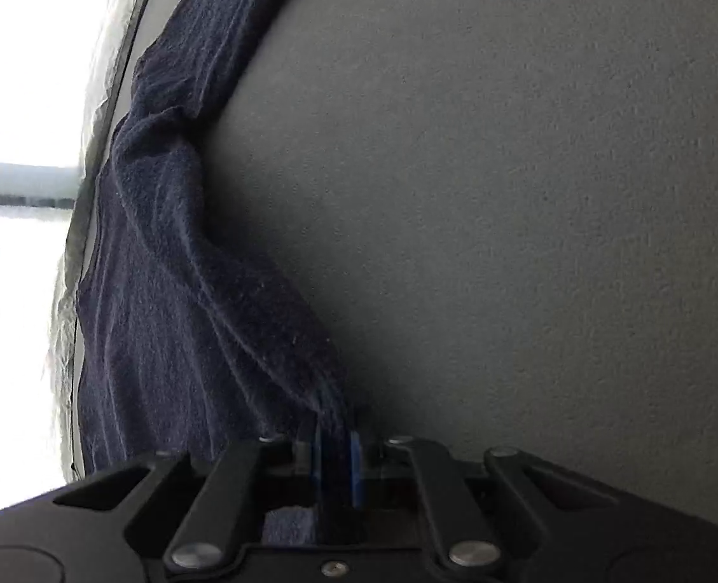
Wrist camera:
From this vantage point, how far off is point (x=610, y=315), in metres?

0.118

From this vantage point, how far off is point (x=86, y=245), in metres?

0.614

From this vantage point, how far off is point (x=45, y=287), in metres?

0.642

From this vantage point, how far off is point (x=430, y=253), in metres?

0.166

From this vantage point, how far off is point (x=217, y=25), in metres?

0.287

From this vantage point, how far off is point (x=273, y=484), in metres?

0.090

